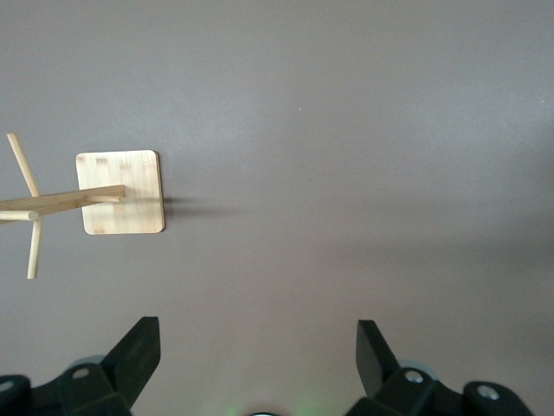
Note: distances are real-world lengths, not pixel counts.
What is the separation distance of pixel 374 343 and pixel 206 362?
66.8cm

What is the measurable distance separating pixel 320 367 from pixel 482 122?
57.2 centimetres

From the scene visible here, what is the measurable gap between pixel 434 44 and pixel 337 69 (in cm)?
17.7

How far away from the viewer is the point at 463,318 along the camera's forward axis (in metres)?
0.665

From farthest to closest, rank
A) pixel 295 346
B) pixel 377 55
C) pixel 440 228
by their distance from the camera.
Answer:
pixel 295 346
pixel 440 228
pixel 377 55

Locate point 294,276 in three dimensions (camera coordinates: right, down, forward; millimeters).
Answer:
(30, 130, 670)

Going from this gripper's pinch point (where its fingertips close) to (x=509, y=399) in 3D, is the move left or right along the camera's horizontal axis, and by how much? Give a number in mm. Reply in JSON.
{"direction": "right", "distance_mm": 77}

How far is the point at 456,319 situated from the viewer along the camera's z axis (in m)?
0.666

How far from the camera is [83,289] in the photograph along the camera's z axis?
0.698 meters

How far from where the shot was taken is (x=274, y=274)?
2.201 ft

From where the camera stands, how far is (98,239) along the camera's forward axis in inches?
26.75

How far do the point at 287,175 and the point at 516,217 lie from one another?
0.440m

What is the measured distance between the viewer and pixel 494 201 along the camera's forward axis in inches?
24.70

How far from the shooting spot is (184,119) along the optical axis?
63.4 cm

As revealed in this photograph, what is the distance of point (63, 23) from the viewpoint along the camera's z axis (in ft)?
2.031

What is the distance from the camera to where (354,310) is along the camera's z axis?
674 millimetres

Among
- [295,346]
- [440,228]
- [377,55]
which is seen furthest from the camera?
[295,346]

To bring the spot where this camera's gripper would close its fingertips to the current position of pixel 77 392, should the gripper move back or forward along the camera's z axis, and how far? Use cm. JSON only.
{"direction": "back", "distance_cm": 6.7}

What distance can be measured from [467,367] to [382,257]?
0.963 ft

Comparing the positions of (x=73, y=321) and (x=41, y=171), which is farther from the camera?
(x=73, y=321)

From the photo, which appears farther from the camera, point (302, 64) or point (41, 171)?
point (41, 171)

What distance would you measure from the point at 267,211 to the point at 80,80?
0.433 metres

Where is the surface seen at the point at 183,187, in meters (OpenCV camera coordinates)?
(-0.187, -0.047, 0.654)

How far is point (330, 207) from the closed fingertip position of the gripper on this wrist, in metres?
0.498

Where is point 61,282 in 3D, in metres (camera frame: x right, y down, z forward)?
(-0.457, 0.149, 0.698)

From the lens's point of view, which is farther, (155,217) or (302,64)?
(155,217)

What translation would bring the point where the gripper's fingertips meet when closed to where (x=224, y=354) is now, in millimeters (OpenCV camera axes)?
(-106, 239, 539)
